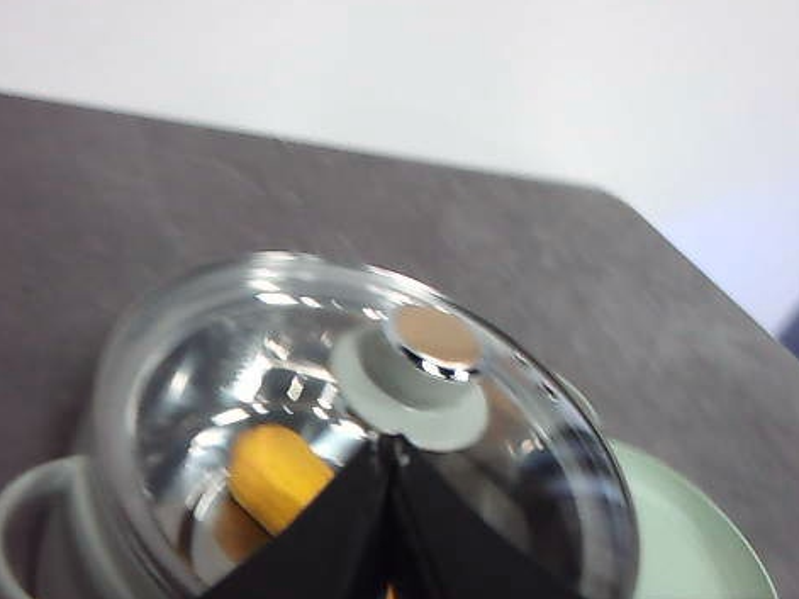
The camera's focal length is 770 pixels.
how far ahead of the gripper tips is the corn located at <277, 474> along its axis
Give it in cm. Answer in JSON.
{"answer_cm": 19.8}
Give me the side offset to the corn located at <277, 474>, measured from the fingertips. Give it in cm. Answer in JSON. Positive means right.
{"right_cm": -5.2}
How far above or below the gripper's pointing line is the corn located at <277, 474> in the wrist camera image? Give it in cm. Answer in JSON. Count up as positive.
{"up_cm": -13.1}
